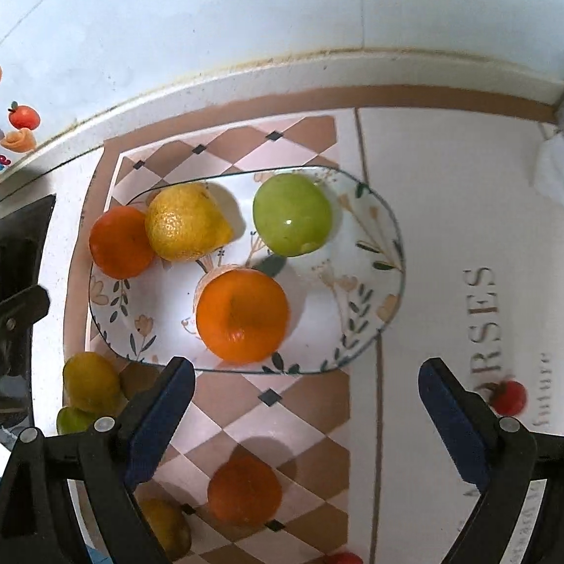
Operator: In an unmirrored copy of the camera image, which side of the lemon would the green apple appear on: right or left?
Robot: right
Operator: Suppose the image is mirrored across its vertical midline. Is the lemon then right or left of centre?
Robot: right
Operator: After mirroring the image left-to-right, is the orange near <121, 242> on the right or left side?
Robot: right
